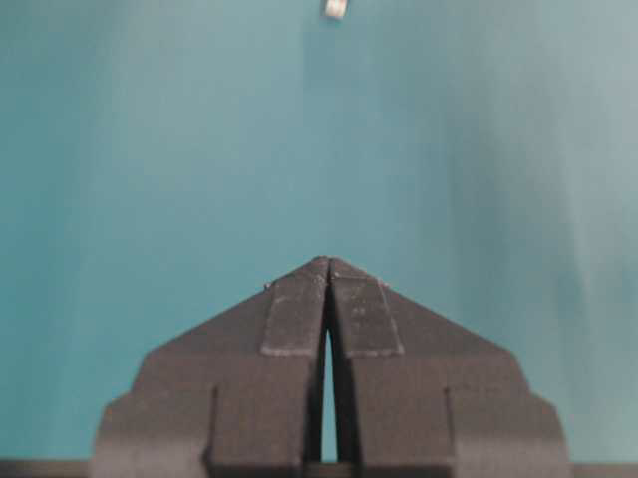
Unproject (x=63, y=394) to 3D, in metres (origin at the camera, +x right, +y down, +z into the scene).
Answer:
(-0.124, 0.081, 0.320)

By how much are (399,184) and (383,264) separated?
51 mm

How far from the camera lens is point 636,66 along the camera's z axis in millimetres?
402

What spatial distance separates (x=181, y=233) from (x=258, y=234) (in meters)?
0.043

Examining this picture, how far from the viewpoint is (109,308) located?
0.339 metres

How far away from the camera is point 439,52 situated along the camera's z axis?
41.0 cm

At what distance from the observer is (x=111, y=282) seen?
13.59 inches

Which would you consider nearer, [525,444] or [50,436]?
[525,444]

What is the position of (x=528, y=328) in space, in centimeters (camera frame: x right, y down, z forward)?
(11.7, 4.9, 33.6)

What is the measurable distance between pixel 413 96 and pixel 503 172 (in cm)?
7.4

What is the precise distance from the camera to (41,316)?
0.335m

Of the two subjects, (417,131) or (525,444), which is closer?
(525,444)

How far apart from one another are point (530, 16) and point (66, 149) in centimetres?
31.2

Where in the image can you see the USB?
(337, 9)

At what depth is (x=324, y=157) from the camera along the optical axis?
38.0 cm

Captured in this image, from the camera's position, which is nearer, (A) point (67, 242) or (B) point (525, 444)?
(B) point (525, 444)

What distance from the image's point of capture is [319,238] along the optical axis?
1.169 feet

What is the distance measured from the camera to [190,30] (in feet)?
1.386
